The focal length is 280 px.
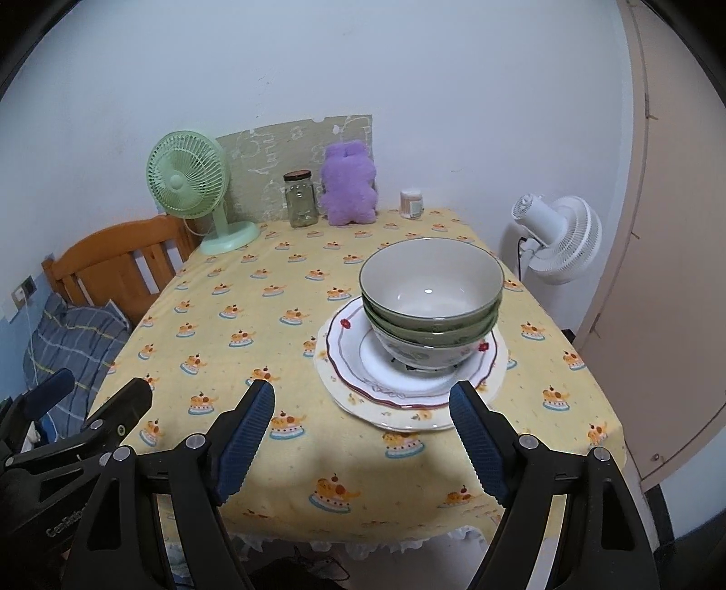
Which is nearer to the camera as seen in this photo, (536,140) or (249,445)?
(249,445)

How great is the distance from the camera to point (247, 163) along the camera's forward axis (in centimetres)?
65.2

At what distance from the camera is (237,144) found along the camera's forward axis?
61.4 centimetres

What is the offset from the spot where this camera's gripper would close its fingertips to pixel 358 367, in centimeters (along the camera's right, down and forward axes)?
(-0.3, 2.1, 15.3)

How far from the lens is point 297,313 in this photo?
0.41 metres

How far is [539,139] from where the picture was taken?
0.63 m

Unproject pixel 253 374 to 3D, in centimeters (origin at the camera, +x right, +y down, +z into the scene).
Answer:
(-13.3, 7.8, 32.3)

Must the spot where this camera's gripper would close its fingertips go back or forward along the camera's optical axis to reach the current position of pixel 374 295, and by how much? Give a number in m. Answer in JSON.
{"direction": "forward", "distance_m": 0.117}

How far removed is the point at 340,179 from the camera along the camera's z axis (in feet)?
2.05

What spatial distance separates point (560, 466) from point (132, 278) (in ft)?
3.86

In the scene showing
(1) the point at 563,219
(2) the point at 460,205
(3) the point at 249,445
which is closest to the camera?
(3) the point at 249,445

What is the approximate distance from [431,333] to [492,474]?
0.444 ft

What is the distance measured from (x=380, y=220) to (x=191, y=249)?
0.58 meters

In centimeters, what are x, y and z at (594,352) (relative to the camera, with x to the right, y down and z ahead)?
(113.9, 20.2, 100.3)

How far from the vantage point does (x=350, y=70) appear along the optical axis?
521 millimetres

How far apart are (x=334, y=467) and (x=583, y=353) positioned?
1443 mm

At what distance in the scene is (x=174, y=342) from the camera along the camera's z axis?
1.219 feet

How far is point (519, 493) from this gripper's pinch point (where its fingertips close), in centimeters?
8.8

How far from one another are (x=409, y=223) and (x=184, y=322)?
0.55 metres

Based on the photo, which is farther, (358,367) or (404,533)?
(358,367)

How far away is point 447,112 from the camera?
60.2 centimetres

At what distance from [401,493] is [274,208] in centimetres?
76.0

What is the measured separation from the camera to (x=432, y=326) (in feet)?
0.63

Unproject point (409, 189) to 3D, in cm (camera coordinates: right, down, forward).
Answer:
(12.6, -32.1, 67.9)

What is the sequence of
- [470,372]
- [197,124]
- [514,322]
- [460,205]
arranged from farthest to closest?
[460,205]
[197,124]
[514,322]
[470,372]

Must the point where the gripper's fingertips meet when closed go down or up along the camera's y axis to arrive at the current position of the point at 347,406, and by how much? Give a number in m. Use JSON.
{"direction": "down", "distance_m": 0.048}
